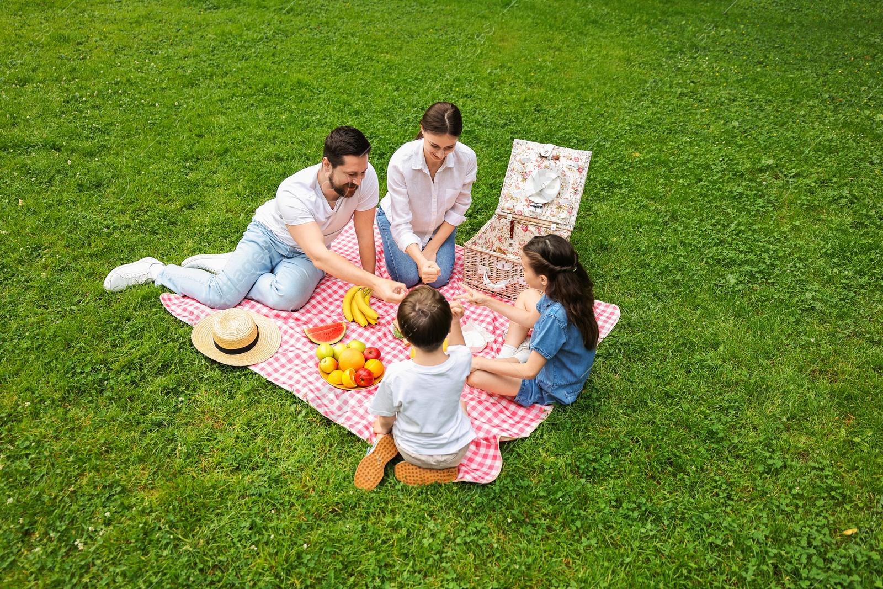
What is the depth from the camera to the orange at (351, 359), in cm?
449.6
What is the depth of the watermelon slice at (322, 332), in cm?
489.5
